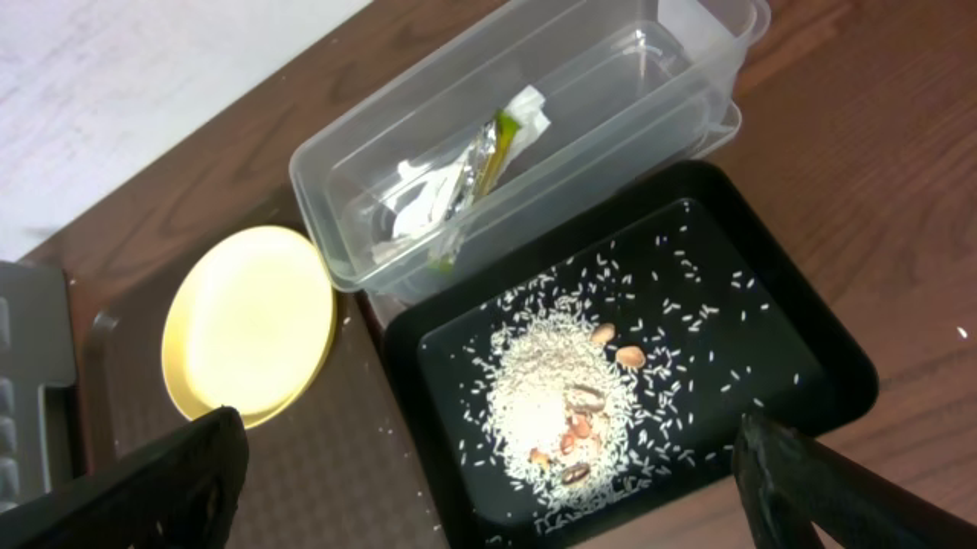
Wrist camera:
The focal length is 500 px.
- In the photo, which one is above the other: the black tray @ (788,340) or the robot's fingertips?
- The black tray @ (788,340).
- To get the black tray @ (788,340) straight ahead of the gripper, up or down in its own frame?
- Down.
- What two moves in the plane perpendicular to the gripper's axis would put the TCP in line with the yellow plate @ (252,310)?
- 217 millimeters to the left and 151 millimeters down.
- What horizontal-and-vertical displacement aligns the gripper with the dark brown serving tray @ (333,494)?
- 118 millimeters to the left and 245 millimeters down.
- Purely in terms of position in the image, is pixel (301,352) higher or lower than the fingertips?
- Higher.
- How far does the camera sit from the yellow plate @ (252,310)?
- 459 millimeters.
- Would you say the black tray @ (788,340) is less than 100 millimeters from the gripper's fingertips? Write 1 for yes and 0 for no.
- 0
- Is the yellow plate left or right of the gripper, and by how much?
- 217 millimeters to the left.
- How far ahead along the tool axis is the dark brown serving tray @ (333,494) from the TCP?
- 204 millimeters.
